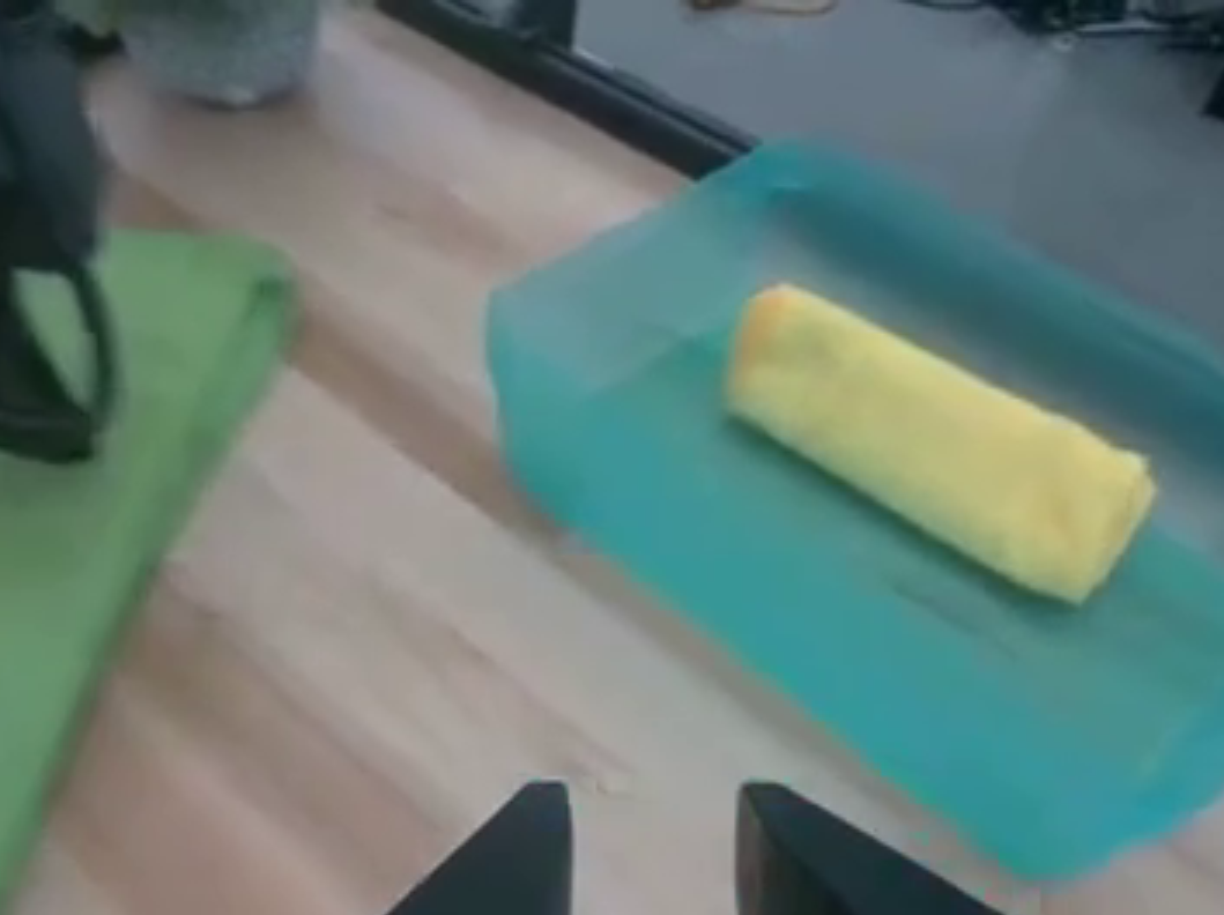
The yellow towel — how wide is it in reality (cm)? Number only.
5.2
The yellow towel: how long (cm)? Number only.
15.1
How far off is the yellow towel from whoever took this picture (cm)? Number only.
38.8
